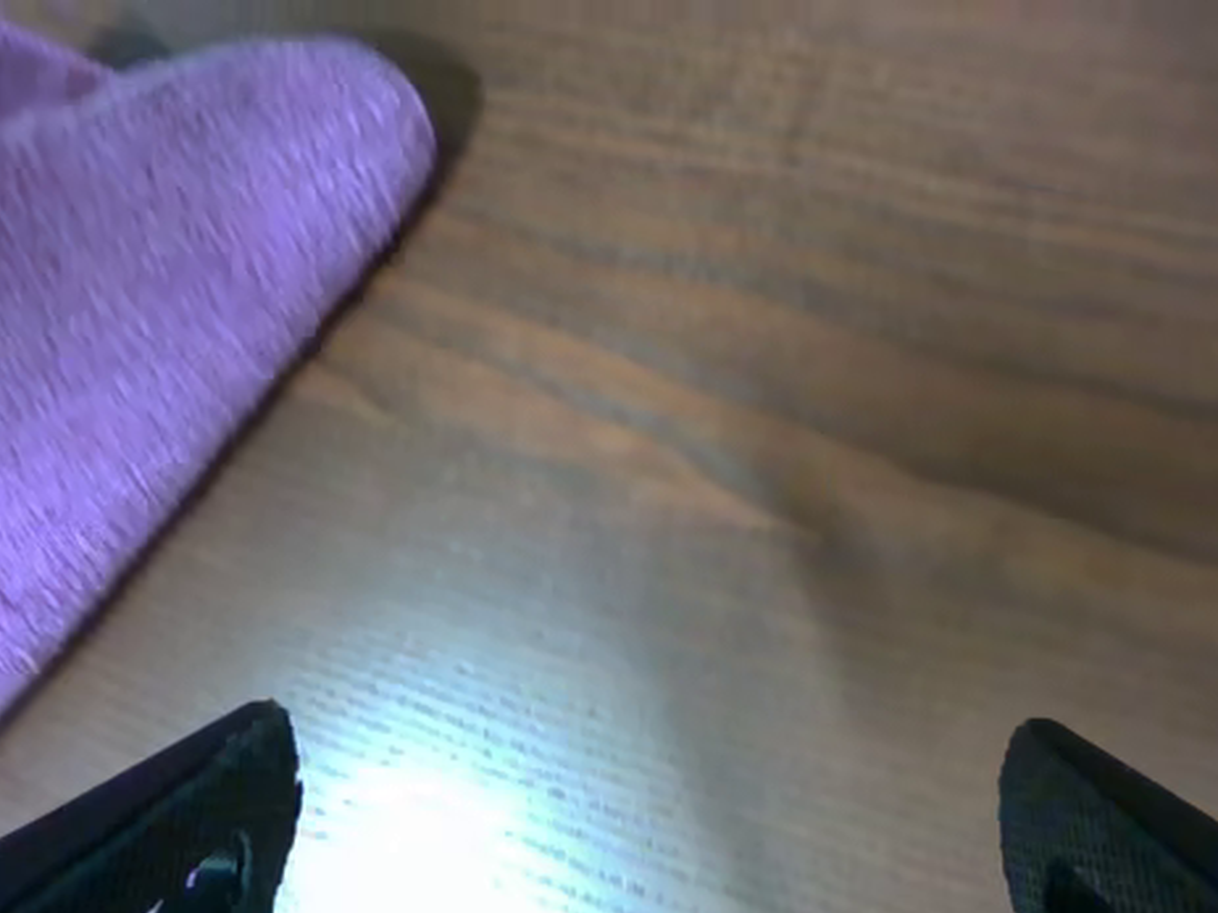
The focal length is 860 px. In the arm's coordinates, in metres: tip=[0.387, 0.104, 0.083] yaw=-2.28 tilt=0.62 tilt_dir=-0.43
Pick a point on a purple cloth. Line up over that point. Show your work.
Purple cloth: pixel (101, 232)
Where the gripper would land: (726, 700)
Gap right in the picture: about -0.135 m
Gap up in the picture: about 0.102 m
Picture right, in the arm's axes = (cos(yaw), sin(yaw)) = (cos(-2.28), sin(-2.28)) = (-0.651, -0.759)
Picture up, in the arm's axes = (-sin(yaw), cos(yaw)) = (0.759, -0.651)
Move = gap right * picture right + gap up * picture up = -0.135 * (-0.651, -0.759) + 0.102 * (0.759, -0.651) = (0.165, 0.036) m
New position = tip + move = (0.387, 0.104) + (0.165, 0.036) = (0.552, 0.140) m
Distance to move = sqrt(0.165^2 + 0.036^2) = 0.169 m
Lined up before moving (within 0.02 m)? 0.169 >= 0.02, so no
